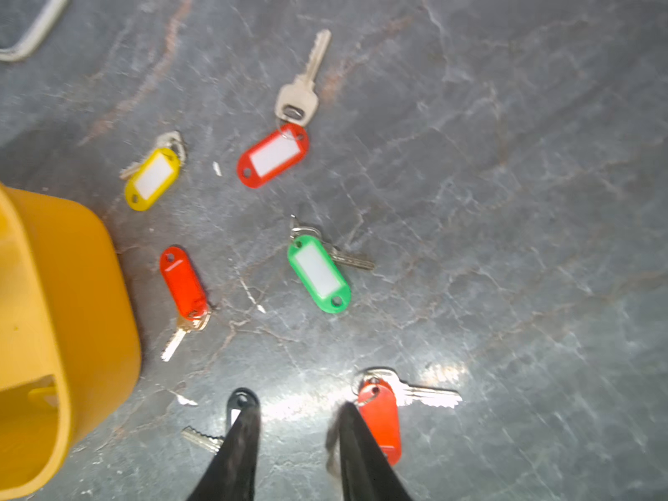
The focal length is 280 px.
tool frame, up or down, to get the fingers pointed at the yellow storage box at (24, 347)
down
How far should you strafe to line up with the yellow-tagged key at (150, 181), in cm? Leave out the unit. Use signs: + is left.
10.3
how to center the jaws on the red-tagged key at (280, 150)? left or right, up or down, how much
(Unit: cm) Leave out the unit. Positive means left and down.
(1.3, -6.1)
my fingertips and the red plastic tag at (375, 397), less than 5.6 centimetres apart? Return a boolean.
False
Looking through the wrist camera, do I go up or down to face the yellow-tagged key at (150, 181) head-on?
up
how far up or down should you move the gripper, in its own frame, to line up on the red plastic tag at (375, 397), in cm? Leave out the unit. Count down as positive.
5.8
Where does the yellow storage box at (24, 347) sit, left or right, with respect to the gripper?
left
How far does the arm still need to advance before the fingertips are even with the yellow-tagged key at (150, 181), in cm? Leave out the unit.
12.6
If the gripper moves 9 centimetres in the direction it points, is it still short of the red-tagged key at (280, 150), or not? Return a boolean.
True
